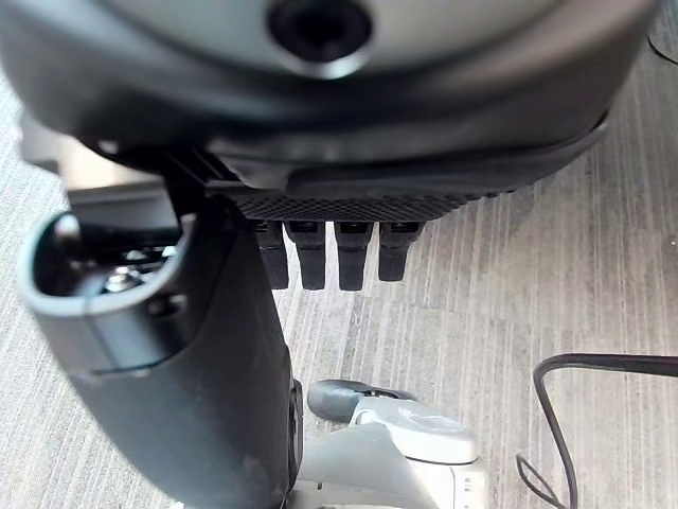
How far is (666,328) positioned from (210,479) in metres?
0.83

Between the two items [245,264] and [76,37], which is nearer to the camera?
[76,37]

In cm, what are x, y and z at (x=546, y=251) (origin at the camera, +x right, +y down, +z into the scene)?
(42.3, -3.1, 64.3)

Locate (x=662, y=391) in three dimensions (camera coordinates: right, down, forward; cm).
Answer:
(59.2, 22.6, 56.7)

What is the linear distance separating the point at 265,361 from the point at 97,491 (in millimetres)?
768

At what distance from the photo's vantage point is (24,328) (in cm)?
70.1

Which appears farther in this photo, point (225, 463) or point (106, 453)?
point (106, 453)

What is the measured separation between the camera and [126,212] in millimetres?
50

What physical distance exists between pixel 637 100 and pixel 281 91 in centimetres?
102.2

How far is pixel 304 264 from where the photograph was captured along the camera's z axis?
0.16 m

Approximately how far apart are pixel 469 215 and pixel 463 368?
0.31m

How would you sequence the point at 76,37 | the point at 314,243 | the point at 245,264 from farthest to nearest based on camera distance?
the point at 314,243
the point at 245,264
the point at 76,37

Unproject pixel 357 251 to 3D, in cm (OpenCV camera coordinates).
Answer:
(1.0, -0.7, 15.2)

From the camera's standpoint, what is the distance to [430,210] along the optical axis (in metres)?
0.09

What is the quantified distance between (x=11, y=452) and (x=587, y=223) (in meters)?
1.26

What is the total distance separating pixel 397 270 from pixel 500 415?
1.829 feet

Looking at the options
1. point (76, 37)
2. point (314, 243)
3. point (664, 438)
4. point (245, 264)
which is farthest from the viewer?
point (664, 438)

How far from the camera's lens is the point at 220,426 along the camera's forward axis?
0.07m

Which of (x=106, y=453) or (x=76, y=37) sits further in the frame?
(x=106, y=453)

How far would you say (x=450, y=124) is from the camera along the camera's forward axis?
5.0 cm

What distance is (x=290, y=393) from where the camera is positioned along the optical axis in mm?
118

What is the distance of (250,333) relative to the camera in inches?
2.84

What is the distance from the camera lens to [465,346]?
0.61m
